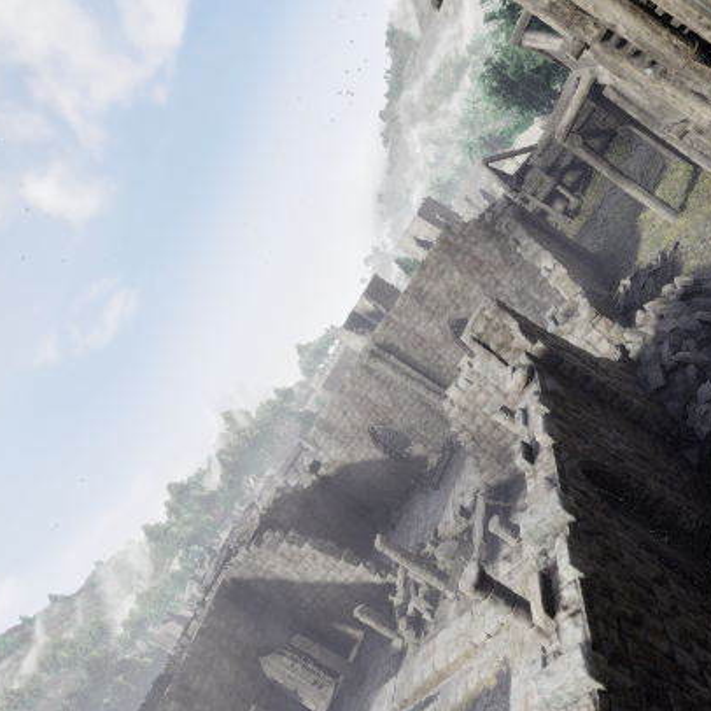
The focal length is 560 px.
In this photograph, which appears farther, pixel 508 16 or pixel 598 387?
pixel 508 16

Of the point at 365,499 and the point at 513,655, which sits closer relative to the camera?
the point at 513,655

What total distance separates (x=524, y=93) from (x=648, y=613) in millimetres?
51951

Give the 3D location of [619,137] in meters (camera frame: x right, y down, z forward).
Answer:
(16.06, -13.27, 34.74)

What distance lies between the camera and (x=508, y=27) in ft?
93.2

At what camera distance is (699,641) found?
728cm

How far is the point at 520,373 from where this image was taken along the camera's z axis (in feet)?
39.0

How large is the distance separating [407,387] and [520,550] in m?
14.0

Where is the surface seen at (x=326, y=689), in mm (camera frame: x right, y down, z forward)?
(-1337, 15508, 25807)

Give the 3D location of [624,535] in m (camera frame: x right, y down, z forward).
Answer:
(3.98, 2.66, 8.36)

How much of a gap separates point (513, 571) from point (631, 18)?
1484cm

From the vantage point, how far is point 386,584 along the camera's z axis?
24585 millimetres

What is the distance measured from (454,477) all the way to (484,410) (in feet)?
27.8

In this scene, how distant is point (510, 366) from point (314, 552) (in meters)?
15.6

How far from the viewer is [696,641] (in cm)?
724

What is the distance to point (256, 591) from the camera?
2679cm

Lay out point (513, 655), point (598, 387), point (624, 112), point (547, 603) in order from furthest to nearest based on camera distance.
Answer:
point (624, 112) → point (513, 655) → point (598, 387) → point (547, 603)

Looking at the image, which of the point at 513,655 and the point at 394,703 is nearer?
the point at 513,655

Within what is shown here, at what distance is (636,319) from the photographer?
1736 cm

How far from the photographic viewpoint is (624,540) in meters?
8.23

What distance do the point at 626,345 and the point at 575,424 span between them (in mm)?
7592

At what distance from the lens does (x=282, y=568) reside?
1009 inches

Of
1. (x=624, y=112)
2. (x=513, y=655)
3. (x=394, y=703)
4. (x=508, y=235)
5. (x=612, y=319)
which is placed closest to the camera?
(x=513, y=655)
